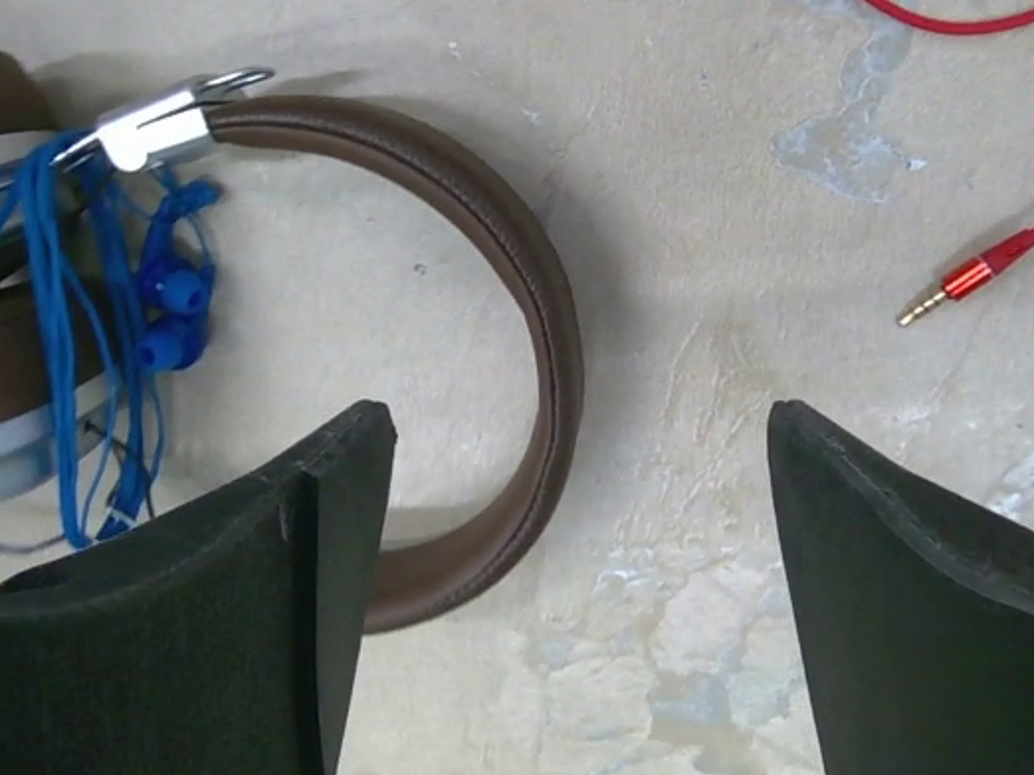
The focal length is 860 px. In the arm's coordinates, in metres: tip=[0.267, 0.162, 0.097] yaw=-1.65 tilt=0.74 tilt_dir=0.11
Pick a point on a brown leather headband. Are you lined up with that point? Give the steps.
Brown leather headband: pixel (440, 573)
Going straight down, the gripper lands at: (639, 328)
Offset right in the image ≈ -0.052 m
Offset up in the image ≈ -0.066 m
Image right, in the arm's axes = (cos(yaw), sin(yaw)) = (cos(-1.65), sin(-1.65)) = (-0.079, -0.997)
Image up, in the arm's axes = (-sin(yaw), cos(yaw)) = (0.997, -0.079)
Move = offset right × image right + offset up × image up = -0.052 × (-0.079, -0.997) + (-0.066) × (0.997, -0.079) = (-0.062, 0.057) m
New position = tip + move = (0.267, 0.162) + (-0.062, 0.057) = (0.205, 0.219) m
Length of the move = √((-0.062)² + 0.057²) = 0.084 m
Lined up (within 0.02 m)? 0.084 ≥ 0.02, so no
